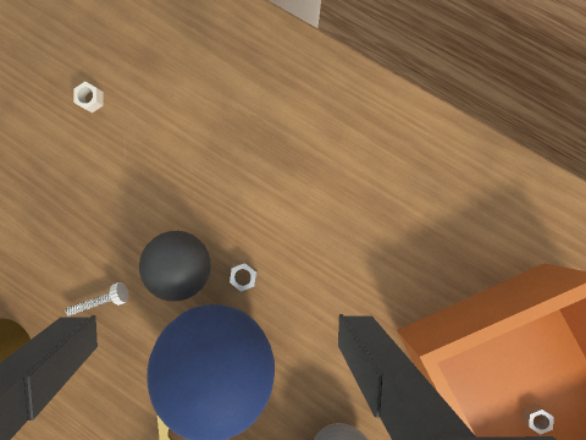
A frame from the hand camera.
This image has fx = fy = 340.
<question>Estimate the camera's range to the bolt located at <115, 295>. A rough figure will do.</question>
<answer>21 centimetres</answer>
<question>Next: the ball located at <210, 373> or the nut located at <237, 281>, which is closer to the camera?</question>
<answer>The ball</answer>
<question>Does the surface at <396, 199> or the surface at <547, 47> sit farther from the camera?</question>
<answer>The surface at <547, 47></answer>
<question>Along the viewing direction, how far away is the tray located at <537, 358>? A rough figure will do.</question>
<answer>22 centimetres</answer>
